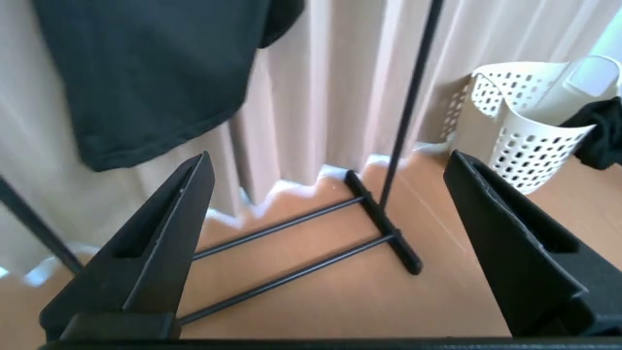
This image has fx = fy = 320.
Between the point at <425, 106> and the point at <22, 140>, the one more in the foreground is the point at <22, 140>.
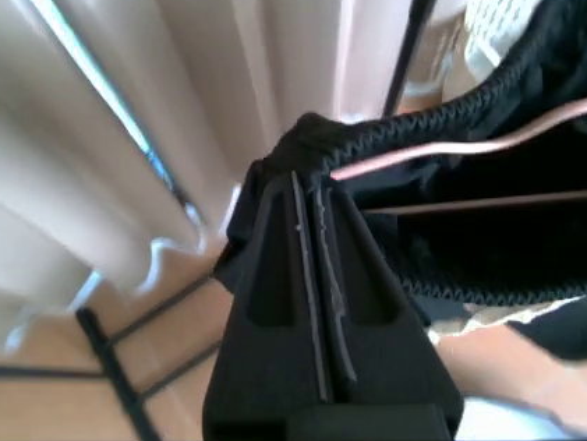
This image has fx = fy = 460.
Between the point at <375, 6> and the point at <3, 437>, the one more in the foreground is the point at <375, 6>.
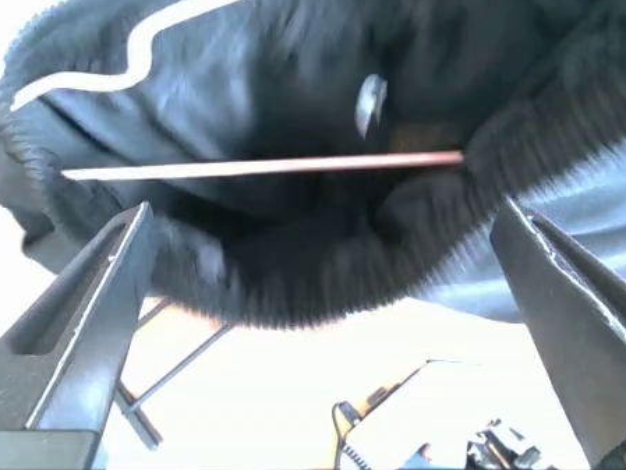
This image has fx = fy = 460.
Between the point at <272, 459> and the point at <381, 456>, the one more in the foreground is the point at <381, 456>.
